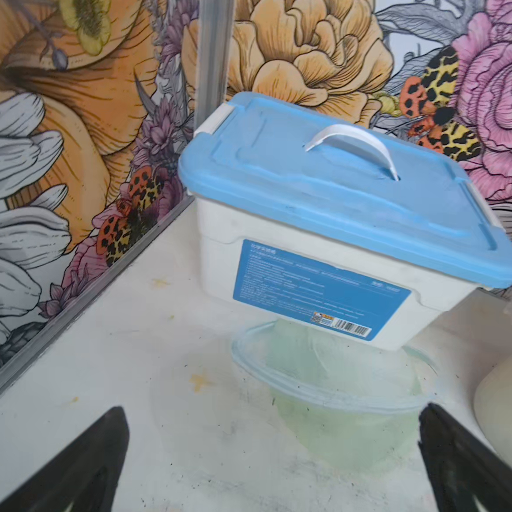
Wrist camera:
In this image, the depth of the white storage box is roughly 9.7 inches.
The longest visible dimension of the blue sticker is 7.0 inches.
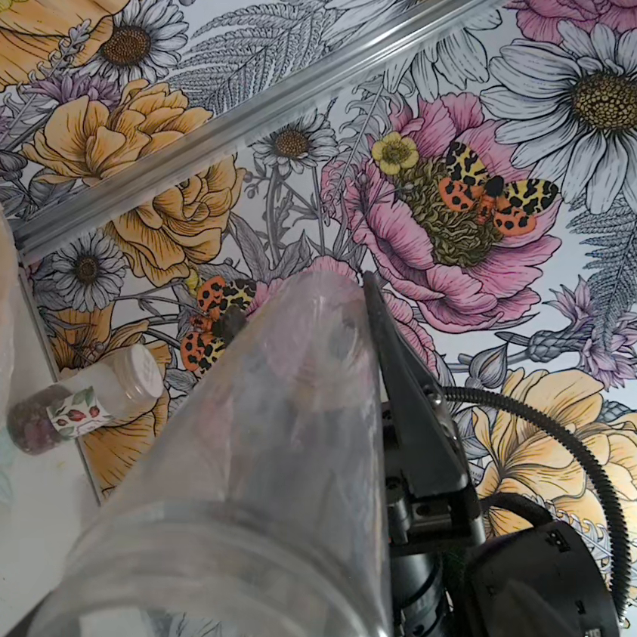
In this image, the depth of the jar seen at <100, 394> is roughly 22.2 inches.
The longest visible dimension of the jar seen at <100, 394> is 7.1 inches.
